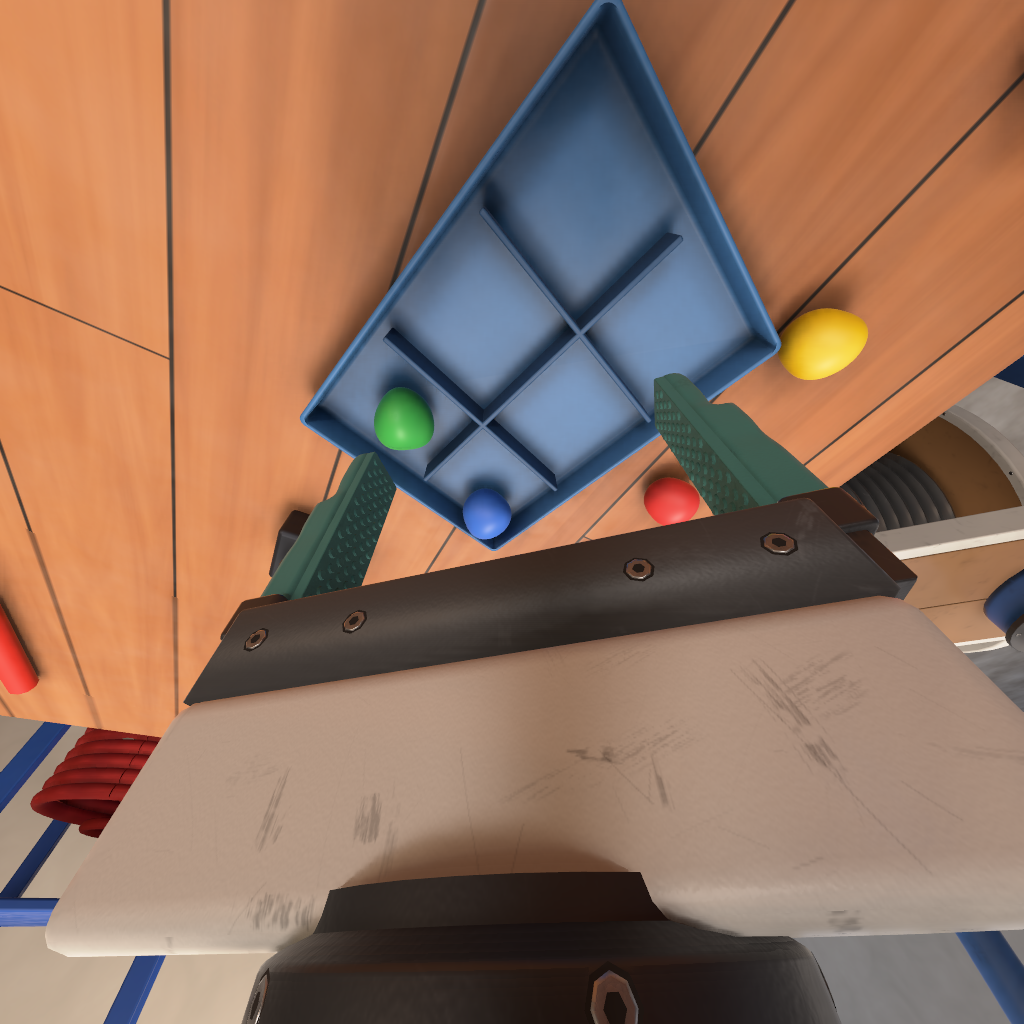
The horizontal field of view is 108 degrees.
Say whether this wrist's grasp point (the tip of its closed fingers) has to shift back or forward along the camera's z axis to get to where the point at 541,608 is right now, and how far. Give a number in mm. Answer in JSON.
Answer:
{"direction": "back", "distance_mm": 91}

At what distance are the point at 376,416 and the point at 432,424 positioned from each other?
3.2 centimetres

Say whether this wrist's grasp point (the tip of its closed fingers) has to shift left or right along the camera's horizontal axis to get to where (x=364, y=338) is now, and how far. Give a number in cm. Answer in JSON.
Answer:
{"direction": "left", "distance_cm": 7.8}

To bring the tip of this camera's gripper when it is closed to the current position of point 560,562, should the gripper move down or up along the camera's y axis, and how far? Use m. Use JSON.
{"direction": "down", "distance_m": 0.038}

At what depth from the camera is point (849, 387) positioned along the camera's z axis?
9.32 inches

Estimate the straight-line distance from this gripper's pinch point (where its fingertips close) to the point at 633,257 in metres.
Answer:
0.121

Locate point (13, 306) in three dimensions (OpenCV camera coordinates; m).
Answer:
(-0.266, -0.110, 0.198)

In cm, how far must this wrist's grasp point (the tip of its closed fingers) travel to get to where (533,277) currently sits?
8.6

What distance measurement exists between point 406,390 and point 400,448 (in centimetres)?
3.3

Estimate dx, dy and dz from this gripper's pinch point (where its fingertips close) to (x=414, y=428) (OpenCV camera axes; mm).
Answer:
(-56, -18, 62)

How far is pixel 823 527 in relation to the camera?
5.6cm

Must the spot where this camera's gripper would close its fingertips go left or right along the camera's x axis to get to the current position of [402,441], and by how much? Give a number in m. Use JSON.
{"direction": "left", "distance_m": 0.063}

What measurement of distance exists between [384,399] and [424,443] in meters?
0.033

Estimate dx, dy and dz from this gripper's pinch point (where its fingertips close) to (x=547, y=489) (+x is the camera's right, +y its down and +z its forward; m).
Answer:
(0.026, 0.013, 0.130)

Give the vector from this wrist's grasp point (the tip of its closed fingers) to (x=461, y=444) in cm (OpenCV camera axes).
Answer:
(-3.2, -1.3, 8.3)

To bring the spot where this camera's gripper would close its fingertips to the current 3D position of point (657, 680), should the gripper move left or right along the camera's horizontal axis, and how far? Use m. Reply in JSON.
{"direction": "right", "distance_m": 0.018}

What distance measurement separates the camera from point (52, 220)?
0.176 meters

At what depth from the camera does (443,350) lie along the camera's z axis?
213 mm

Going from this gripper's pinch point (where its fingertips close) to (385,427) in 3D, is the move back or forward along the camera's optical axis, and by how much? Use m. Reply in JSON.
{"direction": "forward", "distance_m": 0.059}

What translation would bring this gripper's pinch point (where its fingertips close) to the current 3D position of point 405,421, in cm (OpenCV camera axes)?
(-6.0, -2.1, 5.7)
